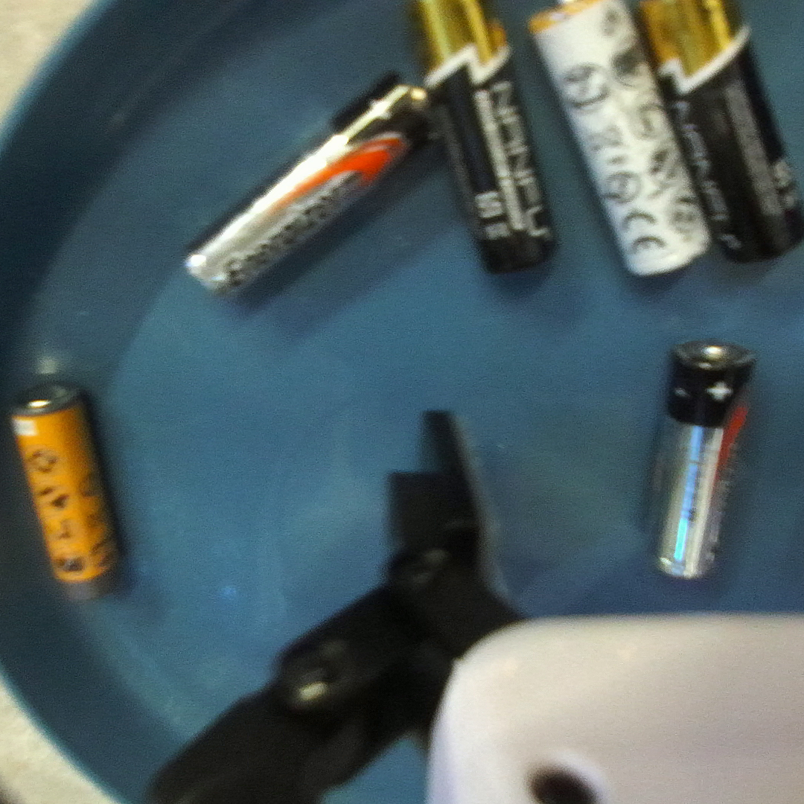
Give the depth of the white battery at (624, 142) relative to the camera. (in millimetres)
129 millimetres
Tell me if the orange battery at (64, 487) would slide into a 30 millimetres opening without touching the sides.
Yep
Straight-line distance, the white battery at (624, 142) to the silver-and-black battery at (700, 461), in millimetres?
67 millimetres
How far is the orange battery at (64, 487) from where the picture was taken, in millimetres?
165 millimetres
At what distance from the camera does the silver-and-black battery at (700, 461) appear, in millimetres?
157 millimetres
